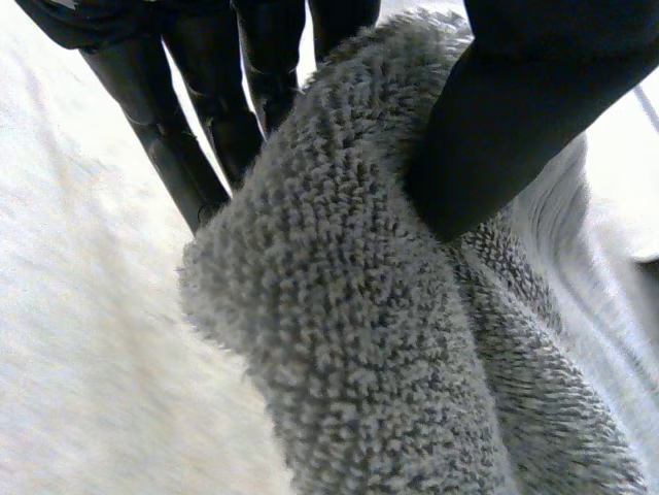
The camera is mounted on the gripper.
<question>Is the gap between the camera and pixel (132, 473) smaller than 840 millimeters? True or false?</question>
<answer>true</answer>
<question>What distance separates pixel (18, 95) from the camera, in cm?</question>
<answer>The camera is 59.8 centimeters from pixel (18, 95).</answer>
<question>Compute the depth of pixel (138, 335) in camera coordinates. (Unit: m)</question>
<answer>Approximately 0.567 meters.</answer>
